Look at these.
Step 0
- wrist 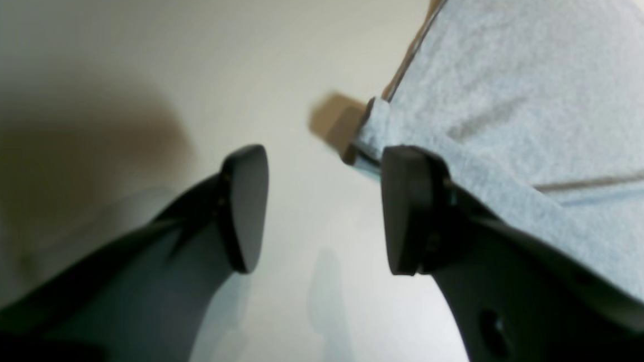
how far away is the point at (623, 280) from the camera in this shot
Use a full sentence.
The distance between the lens and the point at (623, 280) is 24.4 cm.
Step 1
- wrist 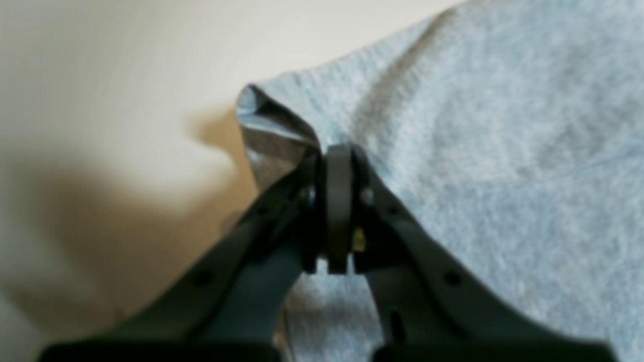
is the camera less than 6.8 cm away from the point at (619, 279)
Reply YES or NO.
NO.
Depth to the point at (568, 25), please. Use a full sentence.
The image puts the point at (568, 25) at a depth of 11.5 cm.
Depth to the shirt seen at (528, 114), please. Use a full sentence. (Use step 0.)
In camera coordinates, the shirt seen at (528, 114) has a depth of 26.3 cm.
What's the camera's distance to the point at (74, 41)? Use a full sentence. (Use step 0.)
The depth at the point at (74, 41) is 19.9 cm.
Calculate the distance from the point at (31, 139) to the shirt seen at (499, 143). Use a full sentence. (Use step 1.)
Going straight from the point at (31, 139) to the shirt seen at (499, 143) covers 25.1 cm.
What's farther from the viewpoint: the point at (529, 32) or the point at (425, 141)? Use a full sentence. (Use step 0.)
Measured from the camera, the farther of the point at (529, 32) and the point at (425, 141) is the point at (529, 32).
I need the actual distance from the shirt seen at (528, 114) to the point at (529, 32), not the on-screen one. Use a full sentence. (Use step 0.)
The direct distance between the shirt seen at (528, 114) and the point at (529, 32) works out to 9.4 cm.
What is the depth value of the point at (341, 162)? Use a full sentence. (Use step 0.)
From the lens, the point at (341, 162) is about 21.6 cm away.
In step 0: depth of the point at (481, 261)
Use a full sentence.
The point at (481, 261) is at a depth of 7.1 cm.
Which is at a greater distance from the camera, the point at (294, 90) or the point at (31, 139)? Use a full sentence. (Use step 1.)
As for the point at (294, 90) and the point at (31, 139), the farther away is the point at (31, 139).
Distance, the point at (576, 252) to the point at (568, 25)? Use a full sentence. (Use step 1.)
The distance from the point at (576, 252) to the point at (568, 25) is 9.1 cm.
